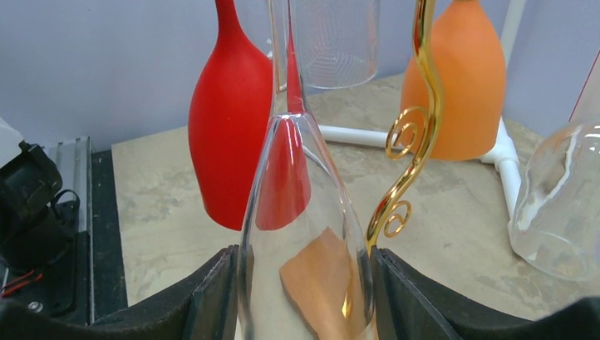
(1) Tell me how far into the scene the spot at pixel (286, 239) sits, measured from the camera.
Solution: 4.6 inches
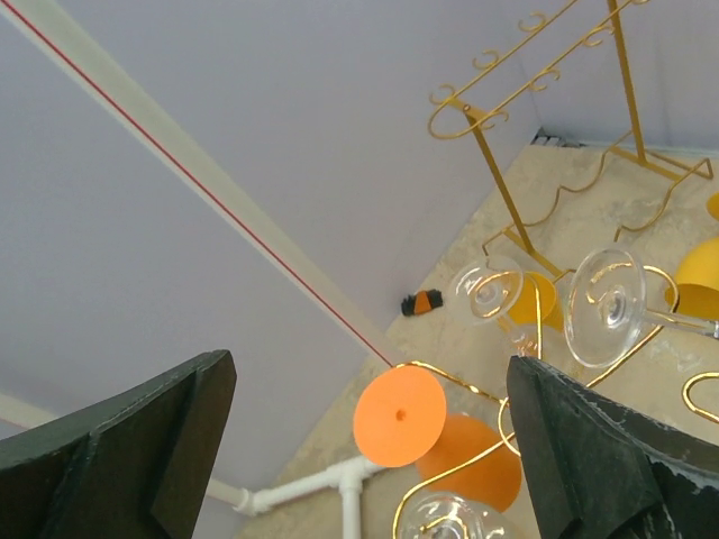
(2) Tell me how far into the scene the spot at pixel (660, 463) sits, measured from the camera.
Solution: 2.4 inches
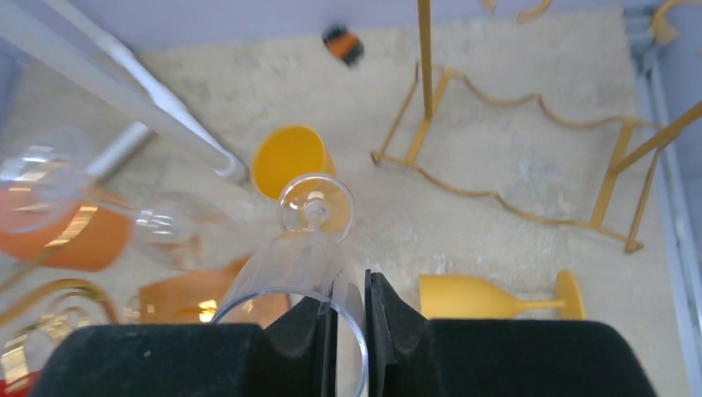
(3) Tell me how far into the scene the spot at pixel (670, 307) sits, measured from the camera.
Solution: 16.3 inches
